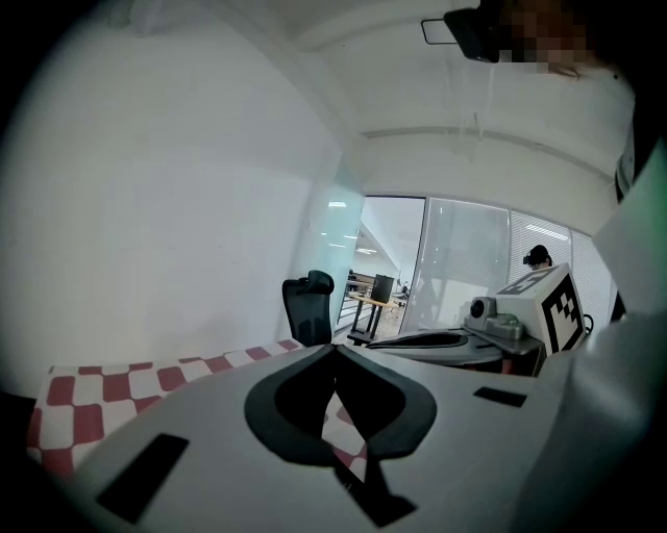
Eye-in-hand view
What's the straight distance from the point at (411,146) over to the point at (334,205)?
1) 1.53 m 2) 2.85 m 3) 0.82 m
1
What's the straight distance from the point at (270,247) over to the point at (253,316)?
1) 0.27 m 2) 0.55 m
2
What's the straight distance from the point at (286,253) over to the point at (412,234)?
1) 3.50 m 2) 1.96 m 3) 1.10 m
2
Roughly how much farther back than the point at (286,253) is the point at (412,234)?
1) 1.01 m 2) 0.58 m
1
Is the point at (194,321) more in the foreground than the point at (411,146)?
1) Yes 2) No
1
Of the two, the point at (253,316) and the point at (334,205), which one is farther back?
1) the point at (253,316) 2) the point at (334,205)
2
